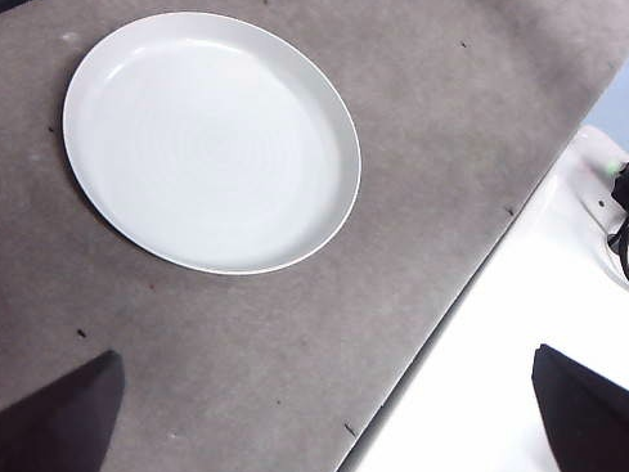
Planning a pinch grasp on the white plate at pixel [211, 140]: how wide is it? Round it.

~19 cm.

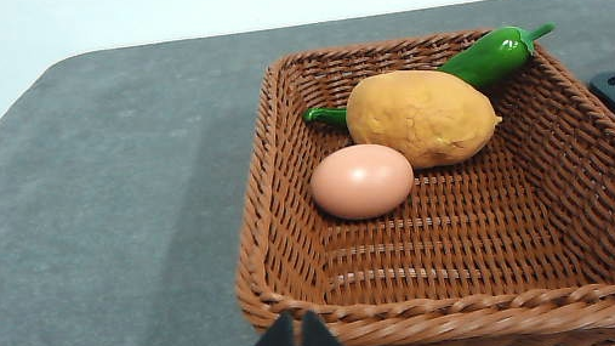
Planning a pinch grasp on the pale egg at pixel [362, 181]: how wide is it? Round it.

~6 cm.

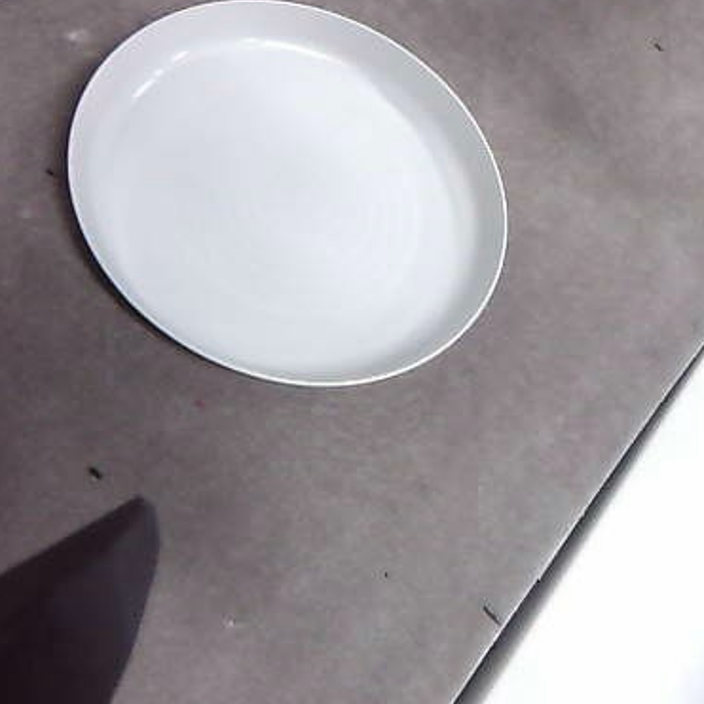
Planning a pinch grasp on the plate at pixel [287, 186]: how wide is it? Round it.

~19 cm.

